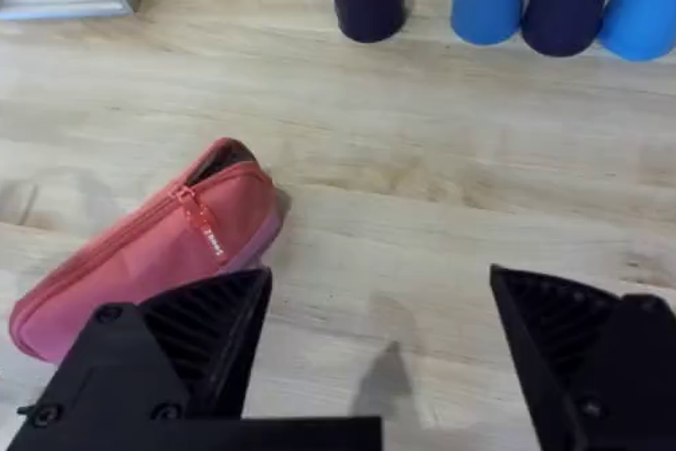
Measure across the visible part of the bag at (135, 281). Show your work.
Actual size ≈ 22.5 cm
Edges: (38, 359), (268, 176)
Apparent size = √((268 − 38)² + (359 − 176)²) = 294 px
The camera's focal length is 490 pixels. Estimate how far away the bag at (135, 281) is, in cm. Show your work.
Depth = focal length × actual size / apparent size = 490 × 22.5 / 294 = 37.5 cm
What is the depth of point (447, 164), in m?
0.46
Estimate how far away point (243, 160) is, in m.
0.41
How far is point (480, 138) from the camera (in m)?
0.47
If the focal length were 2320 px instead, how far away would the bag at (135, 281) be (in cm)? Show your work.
Depth = focal length × actual size / apparent size = 2320 × 22.5 / 294 = 177.6 cm
